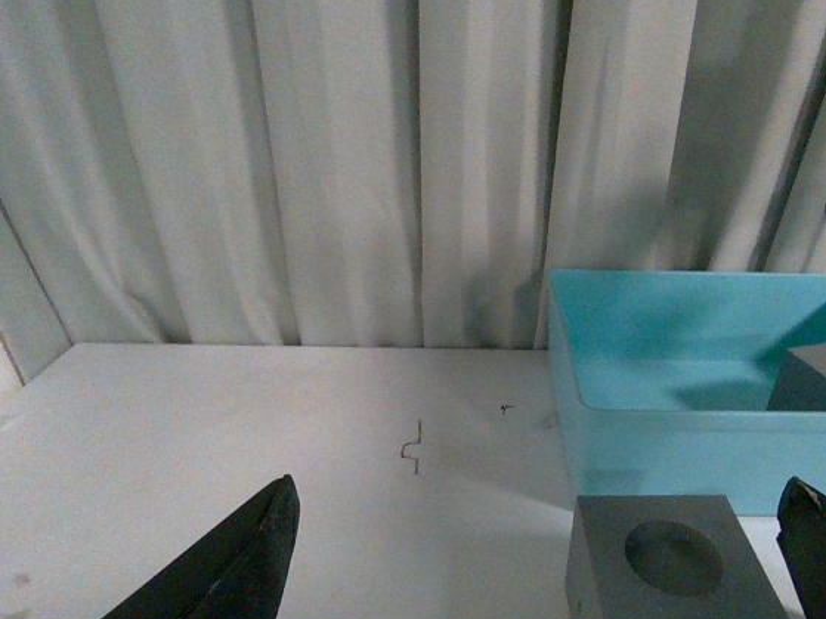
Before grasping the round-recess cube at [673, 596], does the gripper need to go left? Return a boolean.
False
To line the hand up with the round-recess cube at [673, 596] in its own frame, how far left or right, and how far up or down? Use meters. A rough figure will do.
Right by 0.09 meters and down by 0.17 meters
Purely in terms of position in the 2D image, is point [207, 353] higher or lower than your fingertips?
Higher
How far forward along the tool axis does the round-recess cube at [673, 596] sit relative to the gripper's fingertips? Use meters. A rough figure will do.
Around 0.11 meters
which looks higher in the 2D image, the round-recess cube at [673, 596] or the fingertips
The fingertips
